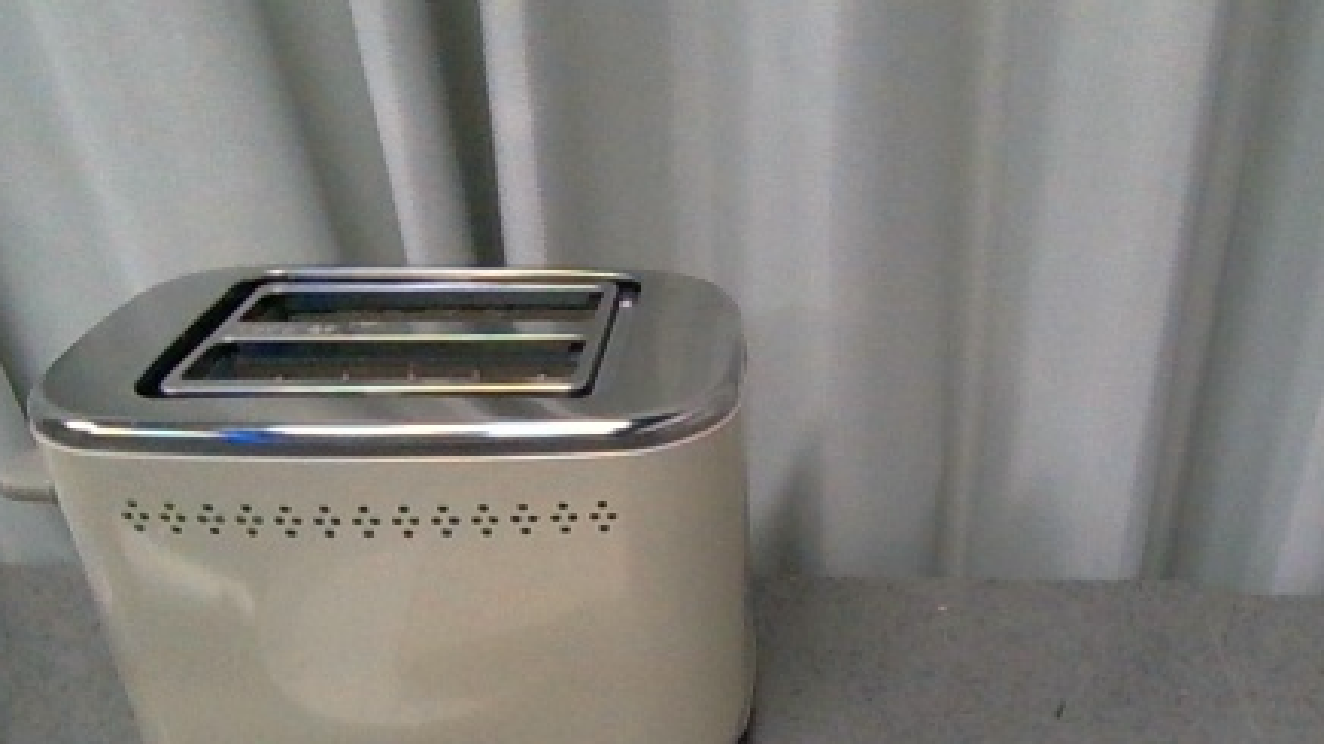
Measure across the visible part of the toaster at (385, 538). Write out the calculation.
Actual size: about 23.5 cm
Endpoints: (77, 547), (745, 528)
Size in pixels = sqrt((745 - 77)^2 + (547 - 528)^2) = 668 px
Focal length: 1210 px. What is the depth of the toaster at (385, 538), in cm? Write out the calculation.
Depth = focal length * actual size / size in pixels = 1210 * 23.5 / 668 = 42.6 cm
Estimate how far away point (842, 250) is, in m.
0.567
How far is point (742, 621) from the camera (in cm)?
48.1
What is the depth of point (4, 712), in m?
0.544
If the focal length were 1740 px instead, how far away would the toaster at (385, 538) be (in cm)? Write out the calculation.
Depth = focal length * actual size / size in pixels = 1740 * 23.5 / 668 = 61.2 cm
